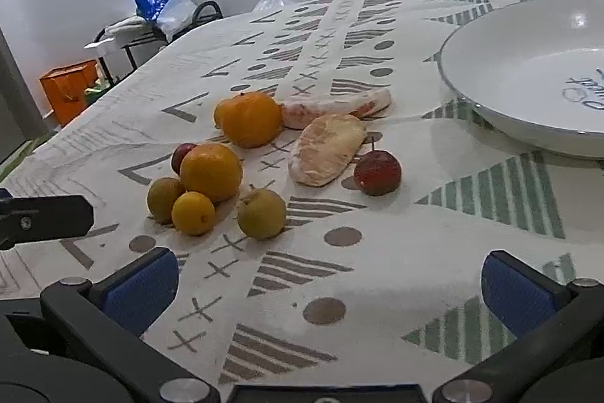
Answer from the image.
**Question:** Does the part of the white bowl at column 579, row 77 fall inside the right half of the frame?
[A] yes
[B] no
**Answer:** A

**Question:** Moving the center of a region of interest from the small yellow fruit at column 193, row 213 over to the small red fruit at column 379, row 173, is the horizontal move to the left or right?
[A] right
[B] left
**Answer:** A

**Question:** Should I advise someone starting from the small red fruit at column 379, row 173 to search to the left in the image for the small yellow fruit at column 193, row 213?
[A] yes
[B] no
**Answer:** A

